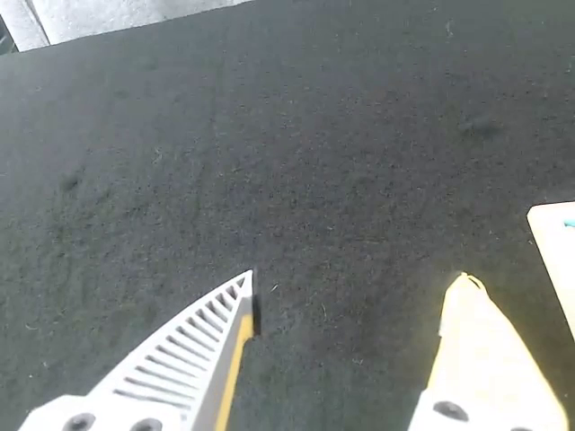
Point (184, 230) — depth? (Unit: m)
0.233 meters
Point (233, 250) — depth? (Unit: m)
0.219 meters
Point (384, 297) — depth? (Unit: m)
0.186 meters
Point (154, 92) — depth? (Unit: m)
0.309 meters
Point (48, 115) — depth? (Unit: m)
0.319 meters
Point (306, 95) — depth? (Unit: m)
0.275 meters
